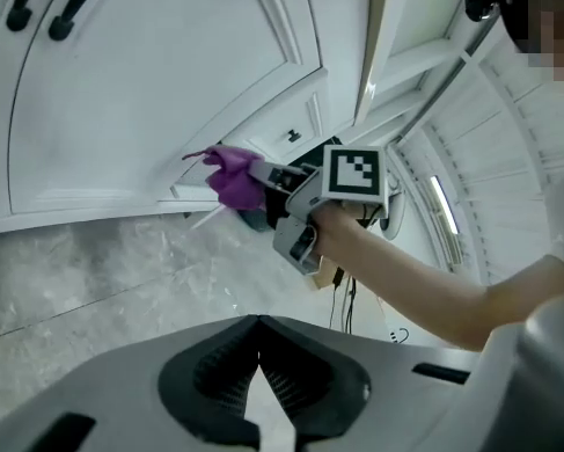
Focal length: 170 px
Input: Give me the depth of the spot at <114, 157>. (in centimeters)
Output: It's about 16.8 centimeters away.
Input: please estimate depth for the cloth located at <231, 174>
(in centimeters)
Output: Roughly 26.5 centimeters from the viewpoint.
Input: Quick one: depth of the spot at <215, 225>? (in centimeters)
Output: It's 86.9 centimeters away.
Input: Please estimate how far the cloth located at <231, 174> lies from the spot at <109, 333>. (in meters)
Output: My estimate is 0.476 meters.
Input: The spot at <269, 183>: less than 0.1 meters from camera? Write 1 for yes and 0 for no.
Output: 0
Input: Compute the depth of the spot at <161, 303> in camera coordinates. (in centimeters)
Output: About 43.0 centimeters from the camera.
